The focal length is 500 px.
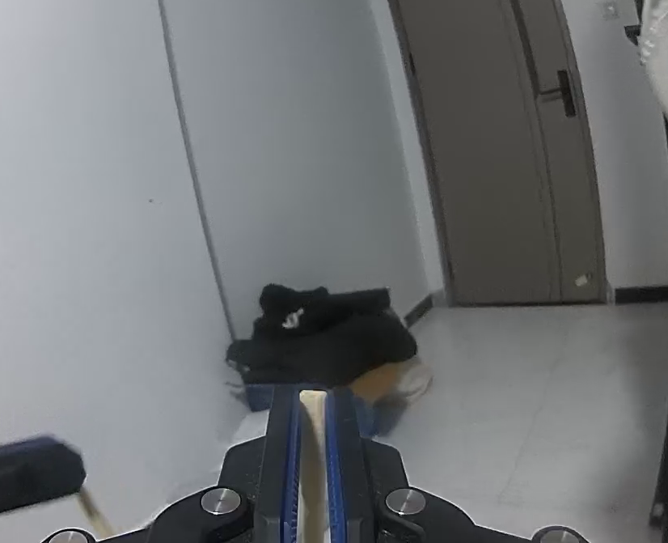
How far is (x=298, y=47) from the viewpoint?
5.781 feet

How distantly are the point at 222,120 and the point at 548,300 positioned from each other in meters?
1.77

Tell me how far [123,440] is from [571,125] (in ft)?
7.00

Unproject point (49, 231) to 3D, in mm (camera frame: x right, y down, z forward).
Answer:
(-615, -87, 956)

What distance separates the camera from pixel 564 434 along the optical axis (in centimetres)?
127.5

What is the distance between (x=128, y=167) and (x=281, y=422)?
1.18m

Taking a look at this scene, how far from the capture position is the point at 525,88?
82.02 inches

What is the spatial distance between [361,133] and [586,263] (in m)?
1.22

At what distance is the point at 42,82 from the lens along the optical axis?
929mm

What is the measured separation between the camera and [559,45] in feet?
6.33

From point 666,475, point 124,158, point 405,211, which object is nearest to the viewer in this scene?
point 666,475

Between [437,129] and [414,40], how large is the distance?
476 mm

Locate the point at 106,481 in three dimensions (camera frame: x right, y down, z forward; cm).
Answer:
(-53.7, 50.2, 102.3)

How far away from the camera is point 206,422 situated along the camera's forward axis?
4.284 ft

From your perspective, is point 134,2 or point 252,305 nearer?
point 134,2

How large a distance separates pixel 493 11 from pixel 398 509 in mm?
2450

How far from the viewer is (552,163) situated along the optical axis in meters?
2.13

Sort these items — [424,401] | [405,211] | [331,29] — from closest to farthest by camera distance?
[424,401] → [331,29] → [405,211]

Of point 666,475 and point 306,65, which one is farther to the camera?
point 306,65

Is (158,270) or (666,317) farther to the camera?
(666,317)

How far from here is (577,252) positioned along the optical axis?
218.1 cm

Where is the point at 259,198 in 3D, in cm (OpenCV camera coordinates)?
(-23.4, -22.9, 154.9)

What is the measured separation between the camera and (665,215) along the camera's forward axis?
1.89 m
